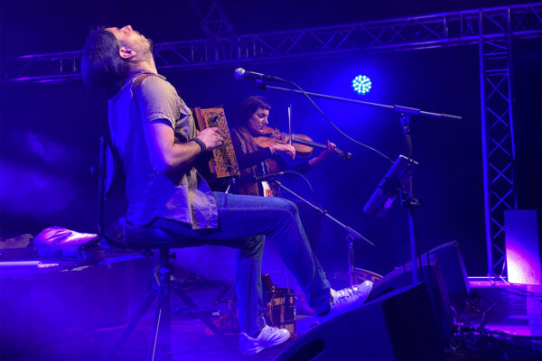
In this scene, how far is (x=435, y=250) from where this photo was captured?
2836mm

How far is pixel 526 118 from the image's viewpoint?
5145 mm

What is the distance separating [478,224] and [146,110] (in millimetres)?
5123

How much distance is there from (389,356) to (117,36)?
1885 mm

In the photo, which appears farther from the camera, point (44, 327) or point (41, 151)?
point (41, 151)

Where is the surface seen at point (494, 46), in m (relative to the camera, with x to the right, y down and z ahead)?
(3.07, -1.84, 5.19)

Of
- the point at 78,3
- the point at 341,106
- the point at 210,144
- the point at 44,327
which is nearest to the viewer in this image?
the point at 210,144

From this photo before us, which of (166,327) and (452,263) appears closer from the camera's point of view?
(166,327)

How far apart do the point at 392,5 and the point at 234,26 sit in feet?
7.31

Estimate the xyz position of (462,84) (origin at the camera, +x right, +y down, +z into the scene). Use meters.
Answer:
(2.78, -1.40, 5.50)

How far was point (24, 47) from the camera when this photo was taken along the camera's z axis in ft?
19.4

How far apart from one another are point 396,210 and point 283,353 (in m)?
4.66

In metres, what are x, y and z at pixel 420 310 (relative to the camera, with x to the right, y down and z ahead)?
(0.55, 0.48, 1.39)

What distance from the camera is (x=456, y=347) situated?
2.06 meters

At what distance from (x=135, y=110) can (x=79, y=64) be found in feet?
16.7

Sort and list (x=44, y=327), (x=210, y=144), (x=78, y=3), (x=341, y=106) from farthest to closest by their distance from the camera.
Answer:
(x=341, y=106) → (x=78, y=3) → (x=44, y=327) → (x=210, y=144)

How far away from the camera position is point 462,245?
532 cm

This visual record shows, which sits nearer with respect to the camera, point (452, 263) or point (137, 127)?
point (137, 127)

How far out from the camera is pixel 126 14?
5324 millimetres

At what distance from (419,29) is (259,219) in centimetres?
481

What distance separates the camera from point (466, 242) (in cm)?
532

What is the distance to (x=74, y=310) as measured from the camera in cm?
265

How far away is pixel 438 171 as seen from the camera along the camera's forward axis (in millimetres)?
5496
